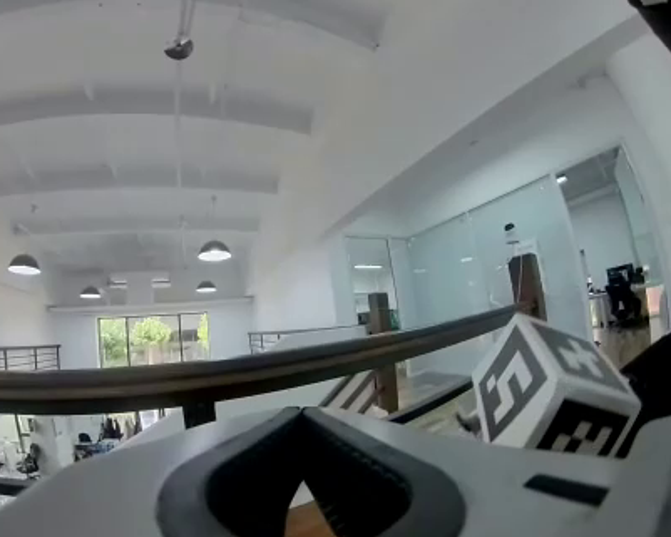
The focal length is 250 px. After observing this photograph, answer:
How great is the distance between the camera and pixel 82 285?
3.81m

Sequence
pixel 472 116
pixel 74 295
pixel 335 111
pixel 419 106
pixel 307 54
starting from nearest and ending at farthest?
1. pixel 472 116
2. pixel 419 106
3. pixel 307 54
4. pixel 335 111
5. pixel 74 295

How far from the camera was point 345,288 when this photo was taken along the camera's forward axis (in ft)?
11.80

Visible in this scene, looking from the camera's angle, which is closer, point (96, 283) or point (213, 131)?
point (213, 131)

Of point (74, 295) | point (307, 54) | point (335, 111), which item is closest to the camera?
point (307, 54)

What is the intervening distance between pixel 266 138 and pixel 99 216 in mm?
3109

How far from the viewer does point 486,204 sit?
3.26 m

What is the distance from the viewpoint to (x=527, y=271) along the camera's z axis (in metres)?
1.31

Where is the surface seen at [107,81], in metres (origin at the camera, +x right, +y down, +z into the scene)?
(-2.176, -1.964, 1.595)

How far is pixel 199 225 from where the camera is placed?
4106mm

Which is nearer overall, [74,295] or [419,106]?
[419,106]

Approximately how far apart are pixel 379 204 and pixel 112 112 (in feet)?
10.14

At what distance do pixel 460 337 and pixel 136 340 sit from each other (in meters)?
5.74

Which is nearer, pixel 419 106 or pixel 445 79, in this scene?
pixel 445 79

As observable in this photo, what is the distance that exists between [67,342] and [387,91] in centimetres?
701.8

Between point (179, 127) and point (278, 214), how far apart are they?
209.3 cm

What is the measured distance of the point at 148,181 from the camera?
9.768 feet

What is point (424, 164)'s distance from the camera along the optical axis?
6.161ft

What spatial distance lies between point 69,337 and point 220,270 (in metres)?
3.78

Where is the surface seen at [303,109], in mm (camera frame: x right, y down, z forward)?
(-349, -2004, 2890)

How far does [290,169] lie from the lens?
373.8cm

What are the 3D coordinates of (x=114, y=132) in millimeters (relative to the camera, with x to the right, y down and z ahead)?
(-2519, -1674, 2115)

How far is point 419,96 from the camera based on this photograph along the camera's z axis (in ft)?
5.68
